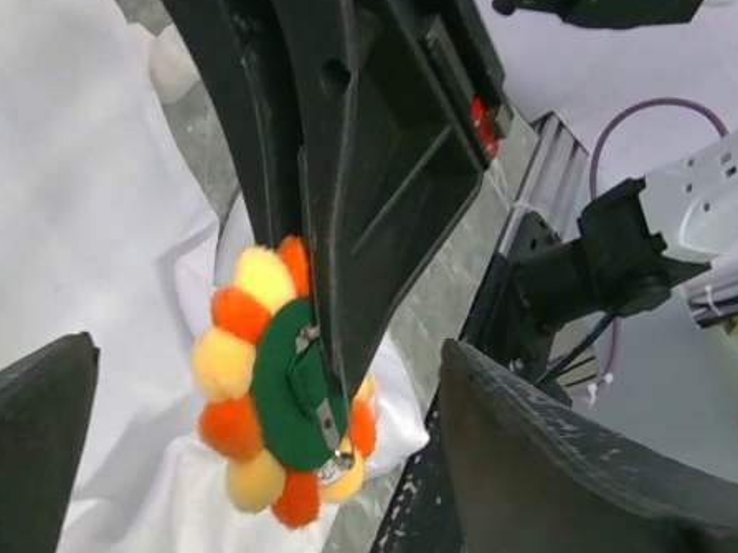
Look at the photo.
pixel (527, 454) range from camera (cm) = 9.5
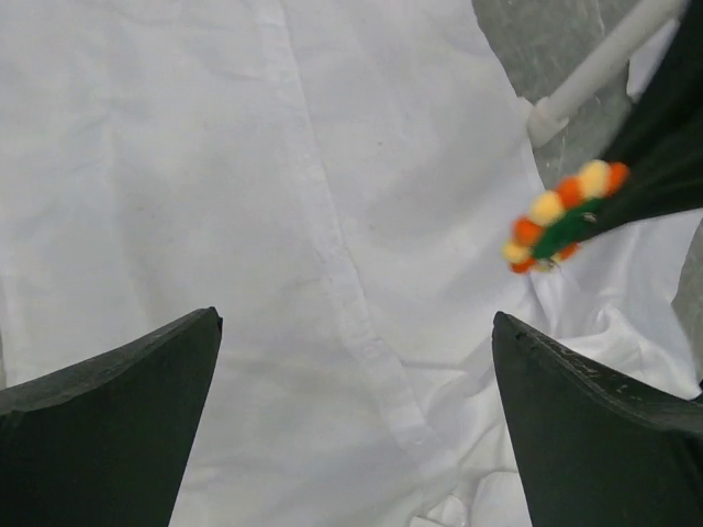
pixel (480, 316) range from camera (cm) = 39.2
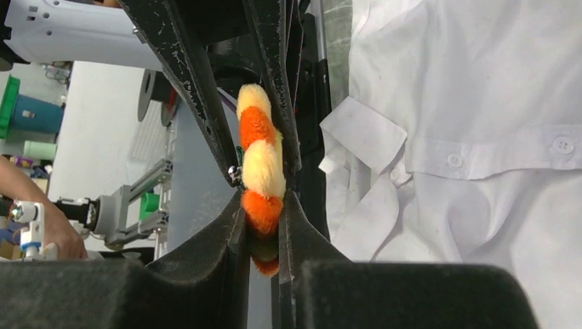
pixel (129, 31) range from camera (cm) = 37.0
